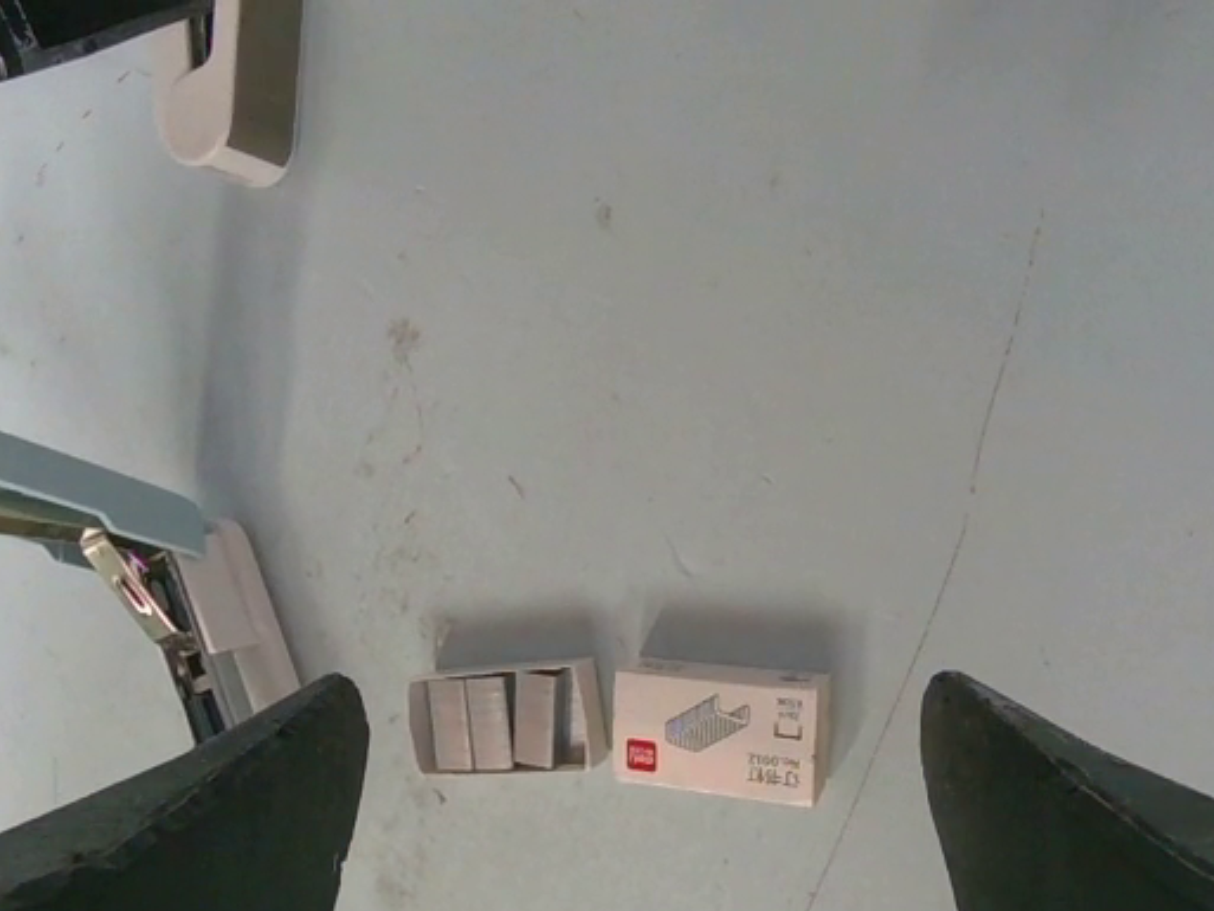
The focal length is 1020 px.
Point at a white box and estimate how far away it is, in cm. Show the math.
Location: (722, 732)
Edge pixels: (613, 722), (825, 741)
Size in the image = sqrt((825 - 613)^2 + (741 - 722)^2) = 213 px
Physical size: about 5.6 cm
Distance = focal length * physical size / size in the image = 1020 * 5.6 / 213 = 26.8 cm
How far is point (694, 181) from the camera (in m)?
0.264
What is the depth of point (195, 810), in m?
0.094
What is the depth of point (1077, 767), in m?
0.102
